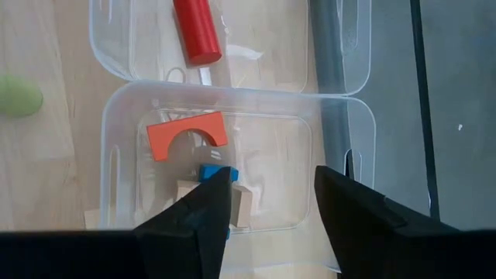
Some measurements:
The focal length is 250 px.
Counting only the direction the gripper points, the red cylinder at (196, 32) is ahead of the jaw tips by 13 centimeters.
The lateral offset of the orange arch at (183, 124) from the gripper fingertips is 6 centimeters to the left.
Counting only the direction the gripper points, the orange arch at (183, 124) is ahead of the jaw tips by 10 centimeters.
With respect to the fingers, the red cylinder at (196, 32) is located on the left.
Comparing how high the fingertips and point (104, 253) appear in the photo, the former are higher.
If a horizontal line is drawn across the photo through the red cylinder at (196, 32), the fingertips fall below it.
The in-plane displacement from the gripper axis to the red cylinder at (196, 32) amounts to 5 centimeters to the left and 7 centimeters up.
